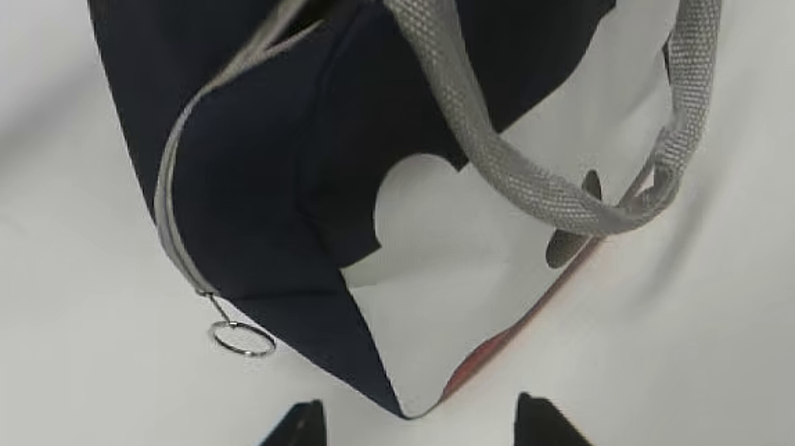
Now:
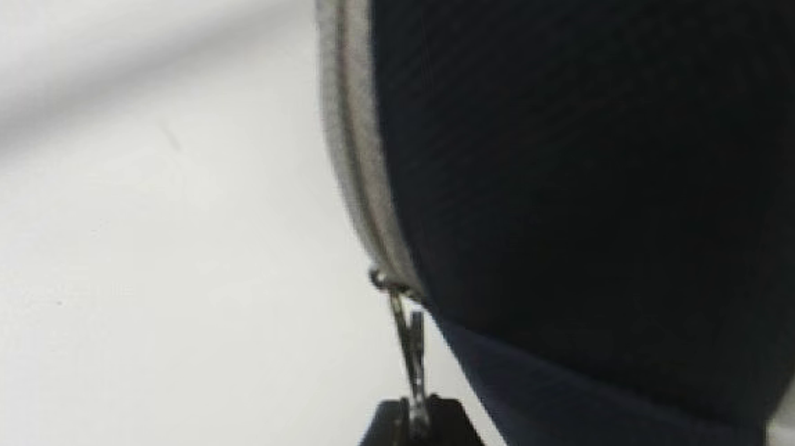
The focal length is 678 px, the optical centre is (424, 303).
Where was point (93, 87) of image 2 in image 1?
out of view
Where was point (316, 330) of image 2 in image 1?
[192, 313]
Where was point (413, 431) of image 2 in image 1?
on the gripper
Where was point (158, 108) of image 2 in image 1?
[9, 195]
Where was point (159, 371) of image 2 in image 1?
[103, 366]
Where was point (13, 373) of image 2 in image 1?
[1, 399]
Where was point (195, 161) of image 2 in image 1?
[60, 228]
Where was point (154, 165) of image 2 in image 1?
[29, 239]
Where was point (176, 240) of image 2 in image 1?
[73, 286]
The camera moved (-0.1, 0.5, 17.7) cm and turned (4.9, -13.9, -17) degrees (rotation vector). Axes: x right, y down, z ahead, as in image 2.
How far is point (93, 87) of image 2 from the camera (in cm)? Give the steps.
Match in image 1: out of view, so can't triangulate
Depth: about 37.1 cm
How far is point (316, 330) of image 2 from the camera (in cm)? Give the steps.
Match in image 1: (192, 313)
Lens distortion: small
With the camera's turn undone = (192, 313) rotated by (-4.9, 13.9, 17) degrees = (361, 327)
Parallax in x = 361 - 316 = 45 px
Pixels from centre = 361 - 424 = -63 px
Depth = (focal length * move right - pixels from centre * move ahead) / parallax = (678 * (-0.1) - (-63) * 17.7) / 45 = (-67.8 - (-1115.1)) / 45 = 1047.3 / 45 = 23.3 cm
